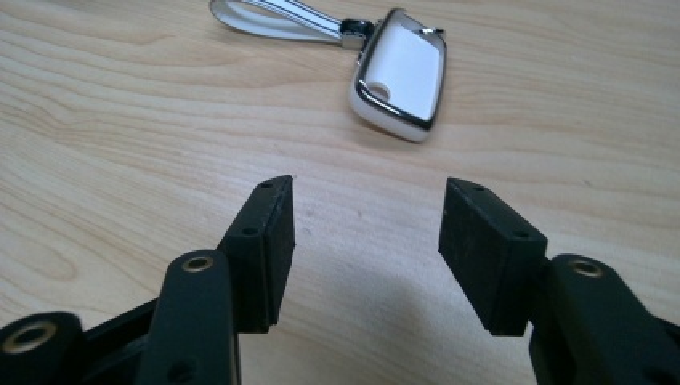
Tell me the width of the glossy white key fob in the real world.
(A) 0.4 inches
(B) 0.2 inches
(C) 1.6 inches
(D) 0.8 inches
C
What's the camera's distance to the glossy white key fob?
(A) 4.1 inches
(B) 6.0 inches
B
